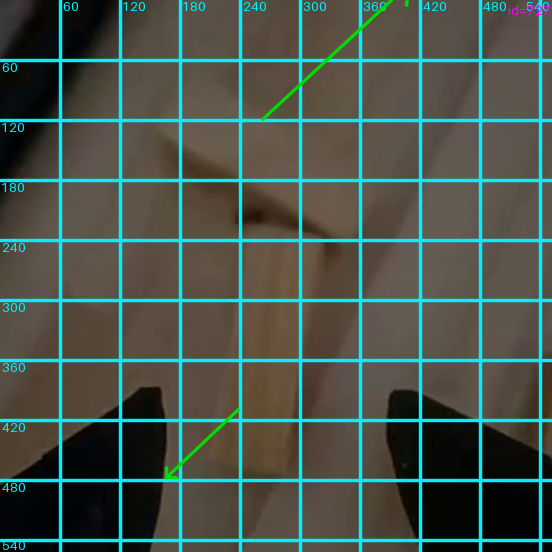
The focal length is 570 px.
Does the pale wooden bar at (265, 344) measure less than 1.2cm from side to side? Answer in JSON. {"estimate": false}
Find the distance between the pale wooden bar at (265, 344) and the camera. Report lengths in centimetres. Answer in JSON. {"estimate_cm": 18.6}
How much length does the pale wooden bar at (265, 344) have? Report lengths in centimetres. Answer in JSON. {"estimate_cm": 8.0}
